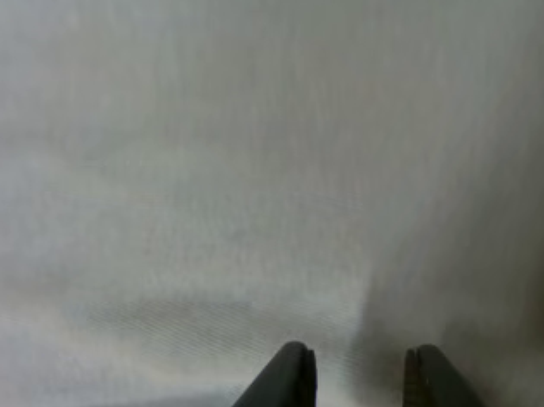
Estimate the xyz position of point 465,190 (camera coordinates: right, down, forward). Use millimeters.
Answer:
(38, -2, 105)

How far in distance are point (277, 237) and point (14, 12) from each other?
3.62 inches

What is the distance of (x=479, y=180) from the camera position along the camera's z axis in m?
0.104

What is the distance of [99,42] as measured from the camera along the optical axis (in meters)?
0.143

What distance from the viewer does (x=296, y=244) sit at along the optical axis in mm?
127

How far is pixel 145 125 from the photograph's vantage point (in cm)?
14.0

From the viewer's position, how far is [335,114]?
116 millimetres

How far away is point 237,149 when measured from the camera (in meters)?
0.130

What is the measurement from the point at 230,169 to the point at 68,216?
5.2 cm

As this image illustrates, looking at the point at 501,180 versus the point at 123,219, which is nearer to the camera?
the point at 501,180

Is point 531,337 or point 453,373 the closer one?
point 453,373

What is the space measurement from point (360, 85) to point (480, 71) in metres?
0.025

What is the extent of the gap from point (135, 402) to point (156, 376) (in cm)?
1.1

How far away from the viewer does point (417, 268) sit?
0.113 metres

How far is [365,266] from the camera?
11.9 cm

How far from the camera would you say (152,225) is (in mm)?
145

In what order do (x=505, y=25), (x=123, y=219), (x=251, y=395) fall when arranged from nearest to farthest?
(x=251, y=395) → (x=505, y=25) → (x=123, y=219)

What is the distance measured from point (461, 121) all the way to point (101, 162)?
3.58 inches

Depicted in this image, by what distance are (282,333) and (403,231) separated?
40 millimetres

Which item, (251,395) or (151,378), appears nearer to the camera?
(251,395)

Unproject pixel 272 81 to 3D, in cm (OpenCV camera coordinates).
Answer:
(0.0, -2.7, 12.2)

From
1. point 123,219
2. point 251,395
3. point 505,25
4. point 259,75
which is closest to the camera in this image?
point 251,395

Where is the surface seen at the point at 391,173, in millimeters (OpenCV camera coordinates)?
(24, -6, 112)
